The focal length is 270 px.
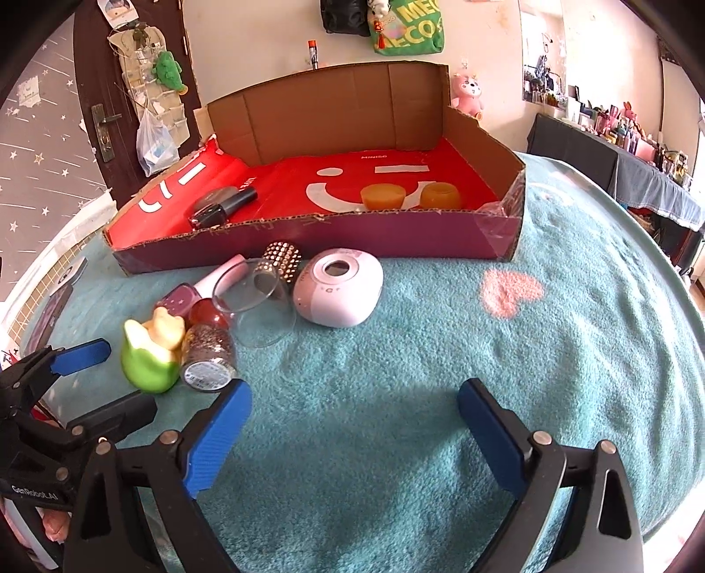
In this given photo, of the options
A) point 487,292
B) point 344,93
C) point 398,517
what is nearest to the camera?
point 398,517

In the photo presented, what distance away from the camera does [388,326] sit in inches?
5.55

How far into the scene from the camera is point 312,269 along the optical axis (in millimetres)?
144

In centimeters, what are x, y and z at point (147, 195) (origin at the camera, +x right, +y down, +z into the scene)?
(-23.9, -12.9, 22.7)

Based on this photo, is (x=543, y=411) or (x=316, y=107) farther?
(x=316, y=107)

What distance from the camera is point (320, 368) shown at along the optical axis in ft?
0.421

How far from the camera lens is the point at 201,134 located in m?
0.298

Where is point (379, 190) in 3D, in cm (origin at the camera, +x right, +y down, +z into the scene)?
(2.2, -9.6, 21.0)

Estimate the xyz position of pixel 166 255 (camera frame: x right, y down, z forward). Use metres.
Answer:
(-0.158, -0.043, 0.186)

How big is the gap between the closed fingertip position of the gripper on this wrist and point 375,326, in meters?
0.031

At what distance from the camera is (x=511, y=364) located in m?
0.115

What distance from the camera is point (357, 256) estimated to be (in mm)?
149

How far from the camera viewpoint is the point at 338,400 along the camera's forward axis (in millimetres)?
116

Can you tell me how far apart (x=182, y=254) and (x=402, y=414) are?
0.198 meters

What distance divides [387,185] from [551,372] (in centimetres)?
18.9

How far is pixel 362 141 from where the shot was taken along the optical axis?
1.096ft

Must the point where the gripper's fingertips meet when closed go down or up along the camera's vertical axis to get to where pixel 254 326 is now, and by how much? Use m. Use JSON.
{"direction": "up", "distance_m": 0.026}

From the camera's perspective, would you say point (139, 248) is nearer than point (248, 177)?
Yes

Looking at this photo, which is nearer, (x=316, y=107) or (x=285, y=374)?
(x=285, y=374)

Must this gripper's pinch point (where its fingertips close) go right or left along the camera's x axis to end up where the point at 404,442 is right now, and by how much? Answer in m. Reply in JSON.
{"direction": "right", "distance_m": 0.020}

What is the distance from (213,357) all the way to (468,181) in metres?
0.239

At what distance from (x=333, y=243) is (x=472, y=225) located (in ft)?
0.285

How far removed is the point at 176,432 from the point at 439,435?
99 mm

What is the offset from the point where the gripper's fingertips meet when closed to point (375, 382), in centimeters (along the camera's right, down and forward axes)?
(0.9, -0.2, -0.9)

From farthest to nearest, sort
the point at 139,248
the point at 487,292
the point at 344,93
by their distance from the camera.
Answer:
the point at 344,93 > the point at 139,248 > the point at 487,292

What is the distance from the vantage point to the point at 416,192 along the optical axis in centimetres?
24.1
